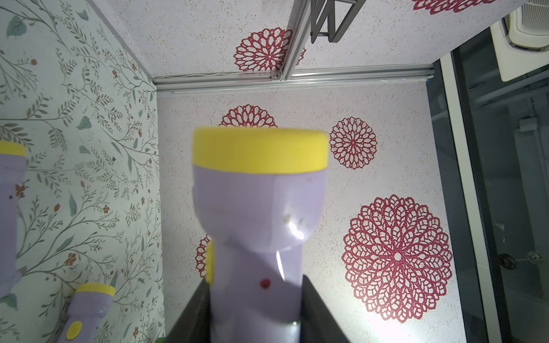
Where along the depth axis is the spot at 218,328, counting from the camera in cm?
Approximately 7.3 cm.
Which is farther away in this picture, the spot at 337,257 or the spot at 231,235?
The spot at 337,257.
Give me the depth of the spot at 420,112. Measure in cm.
77.2 cm, roughly.
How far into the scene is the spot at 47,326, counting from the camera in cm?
It's about 19.8 cm away.
